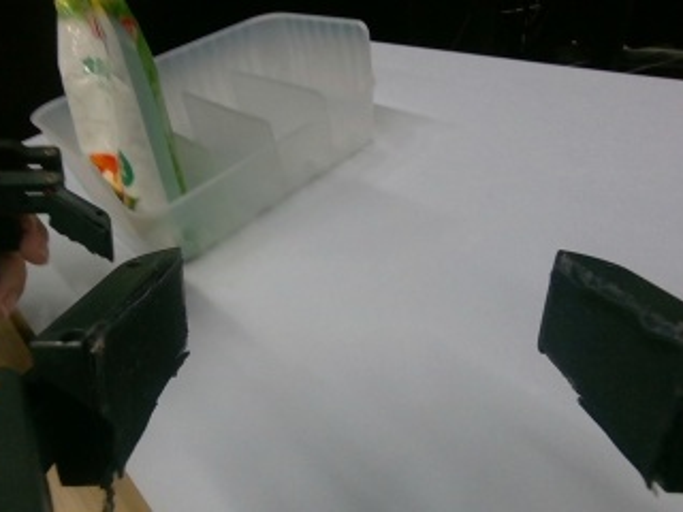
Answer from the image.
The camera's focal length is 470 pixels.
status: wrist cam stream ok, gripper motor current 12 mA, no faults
Query: Need depth of the bag seen at [116, 109] from the camera.
Result: 0.269 meters.
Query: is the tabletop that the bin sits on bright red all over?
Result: No, the tabletop is white.
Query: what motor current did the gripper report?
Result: 12 mA
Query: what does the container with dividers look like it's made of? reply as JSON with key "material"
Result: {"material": "plastic"}
Query: If I'm looking through this camera, how far away is the bin wall seen at [293, 97]?
Result: 0.364 meters.
Query: How far away from the viewer does pixel [590, 301] sit?
Result: 0.083 meters.
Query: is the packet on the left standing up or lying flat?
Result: It's standing upright, leaning slightly.
Query: In this picture, how far from the camera is pixel [556, 425]?
Result: 0.203 meters.
